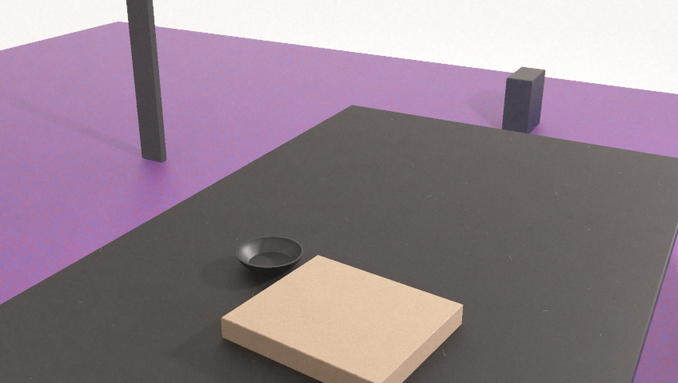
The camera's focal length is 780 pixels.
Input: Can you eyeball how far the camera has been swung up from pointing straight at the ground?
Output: Approximately 66°.
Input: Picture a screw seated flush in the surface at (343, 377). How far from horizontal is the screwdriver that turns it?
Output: Approximately 0°.
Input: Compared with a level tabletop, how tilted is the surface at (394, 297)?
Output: Approximately 0°.
